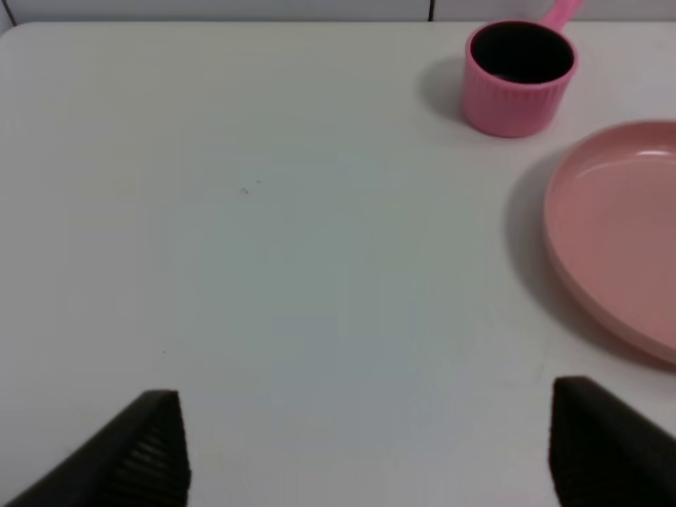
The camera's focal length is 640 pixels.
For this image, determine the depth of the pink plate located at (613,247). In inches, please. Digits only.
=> 18.3
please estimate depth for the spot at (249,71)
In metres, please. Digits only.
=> 0.591
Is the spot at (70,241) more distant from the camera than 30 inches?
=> Nope.
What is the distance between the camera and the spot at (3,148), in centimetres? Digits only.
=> 50.7
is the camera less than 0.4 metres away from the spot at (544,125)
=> Nope.
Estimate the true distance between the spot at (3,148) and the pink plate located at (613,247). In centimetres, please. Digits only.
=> 46.9
